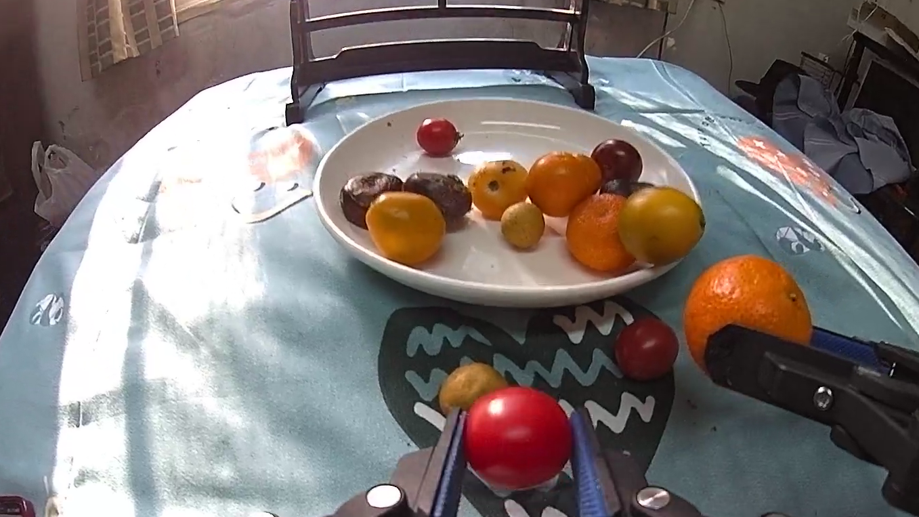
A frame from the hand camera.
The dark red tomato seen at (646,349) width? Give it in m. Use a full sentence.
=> The real width of the dark red tomato seen at (646,349) is roughly 0.031m.
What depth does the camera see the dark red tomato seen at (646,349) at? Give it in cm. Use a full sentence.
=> The dark red tomato seen at (646,349) appears at a camera distance of 18.3cm.
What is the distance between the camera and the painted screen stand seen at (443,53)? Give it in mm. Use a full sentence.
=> Relative to the camera, the painted screen stand seen at (443,53) sits at a depth of 430mm.
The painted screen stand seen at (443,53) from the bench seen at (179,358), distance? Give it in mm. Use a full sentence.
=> Taking depth into account, the painted screen stand seen at (443,53) and the bench seen at (179,358) are 438mm apart.
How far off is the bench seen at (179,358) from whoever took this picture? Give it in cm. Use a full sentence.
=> Along the camera's viewing axis, the bench seen at (179,358) is 16.9cm out.
